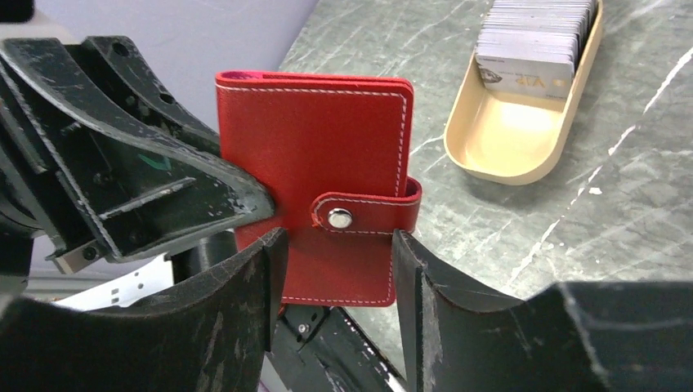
What side-to-side motion aligns the claw with the red card holder at (316,128), in cm?
left by 0.8 centimetres

In which direction and by how much should the end effector translate sideways to align with the tan tray at (506,128), in cm?
right by 16.1 centimetres

How far ahead along the tool axis is the tan tray at (506,128) from the TCP, in cm?
roughly 20.2 centimetres

would 0.84 centimetres of forward travel leave the gripper short of the red card holder at (316,128)
yes

